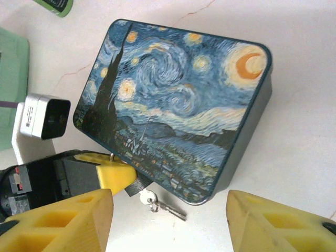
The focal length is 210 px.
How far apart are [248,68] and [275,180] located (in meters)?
0.114

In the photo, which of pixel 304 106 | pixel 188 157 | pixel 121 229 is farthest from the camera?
pixel 121 229

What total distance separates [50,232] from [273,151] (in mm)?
195

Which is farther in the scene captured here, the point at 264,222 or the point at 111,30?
the point at 111,30

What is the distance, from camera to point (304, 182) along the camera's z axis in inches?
7.20

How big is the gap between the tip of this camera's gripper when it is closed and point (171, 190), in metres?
0.071

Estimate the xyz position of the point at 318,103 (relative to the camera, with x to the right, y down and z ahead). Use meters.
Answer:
(0.138, -0.020, 0.186)

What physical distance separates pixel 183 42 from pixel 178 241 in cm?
20.9

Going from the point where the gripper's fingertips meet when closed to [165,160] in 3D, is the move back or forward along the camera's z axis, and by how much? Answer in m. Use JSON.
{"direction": "forward", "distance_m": 0.075}

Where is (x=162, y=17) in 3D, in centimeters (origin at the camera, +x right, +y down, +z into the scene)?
(-0.6, -15.2, 28.7)

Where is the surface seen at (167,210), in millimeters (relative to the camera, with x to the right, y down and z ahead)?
(0, 100, 243)

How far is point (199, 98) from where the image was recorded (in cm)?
16.3

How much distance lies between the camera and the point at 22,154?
0.190m

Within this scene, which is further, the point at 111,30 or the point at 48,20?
the point at 48,20

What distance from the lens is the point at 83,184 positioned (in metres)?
0.192

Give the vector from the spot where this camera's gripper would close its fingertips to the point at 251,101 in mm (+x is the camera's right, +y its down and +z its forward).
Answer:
(57, -51, 48)

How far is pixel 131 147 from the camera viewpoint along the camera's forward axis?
187 millimetres

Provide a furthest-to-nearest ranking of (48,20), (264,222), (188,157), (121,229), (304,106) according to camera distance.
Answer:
(48,20), (121,229), (304,106), (188,157), (264,222)

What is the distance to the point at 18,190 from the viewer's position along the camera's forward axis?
175 millimetres

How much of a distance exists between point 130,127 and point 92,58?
0.701 feet

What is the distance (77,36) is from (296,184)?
0.405 metres

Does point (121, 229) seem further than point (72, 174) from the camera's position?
Yes

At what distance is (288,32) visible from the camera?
20.6cm

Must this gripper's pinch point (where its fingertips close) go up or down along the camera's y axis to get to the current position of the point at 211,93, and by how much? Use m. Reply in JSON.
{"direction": "up", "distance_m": 0.058}

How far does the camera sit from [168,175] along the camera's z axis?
0.165 m

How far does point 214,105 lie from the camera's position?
0.156 metres

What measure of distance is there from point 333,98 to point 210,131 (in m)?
0.122
